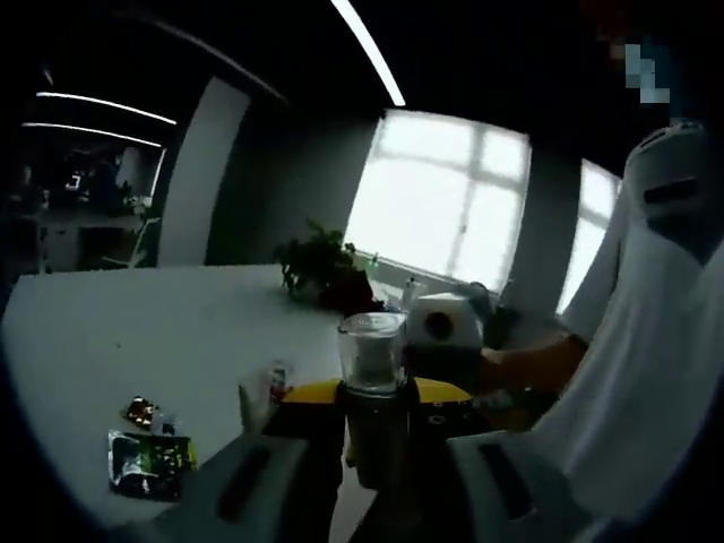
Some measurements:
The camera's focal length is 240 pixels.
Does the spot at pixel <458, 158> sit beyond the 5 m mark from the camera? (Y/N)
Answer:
N
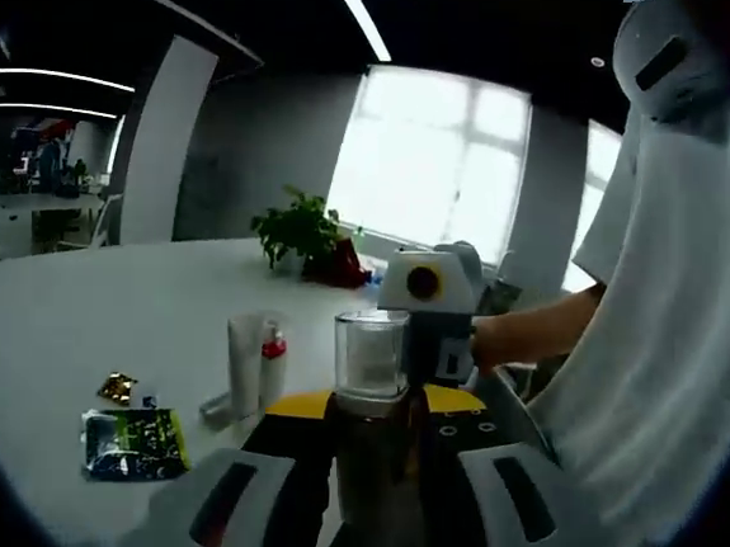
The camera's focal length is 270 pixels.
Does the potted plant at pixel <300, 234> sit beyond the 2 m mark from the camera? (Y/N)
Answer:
N
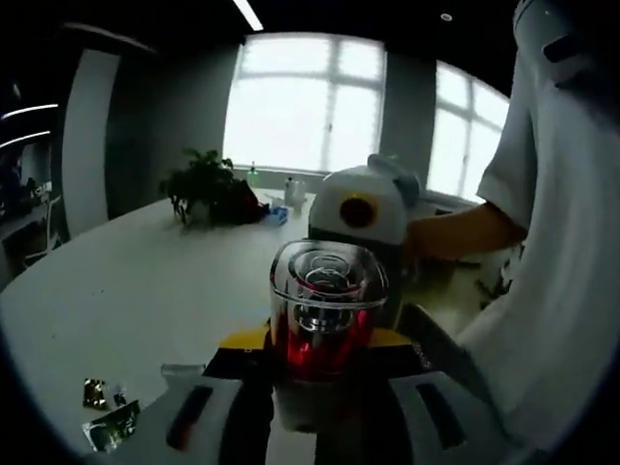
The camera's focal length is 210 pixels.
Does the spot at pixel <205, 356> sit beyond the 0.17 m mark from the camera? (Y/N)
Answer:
Y
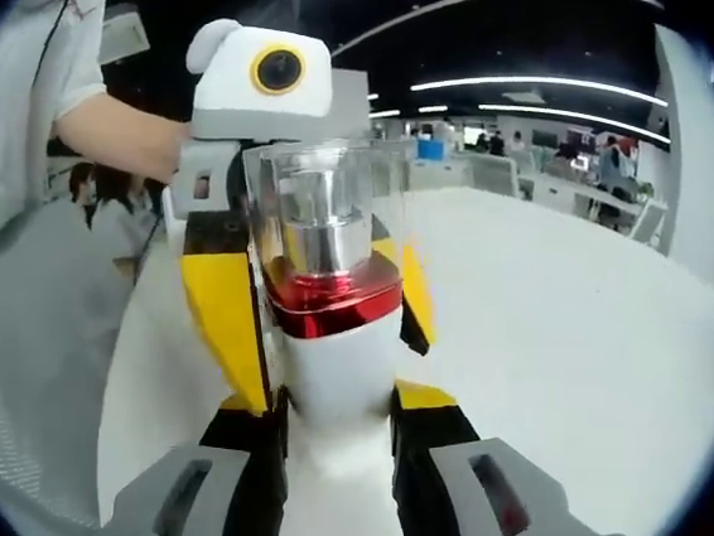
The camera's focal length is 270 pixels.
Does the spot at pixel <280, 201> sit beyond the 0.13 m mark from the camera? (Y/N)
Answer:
N
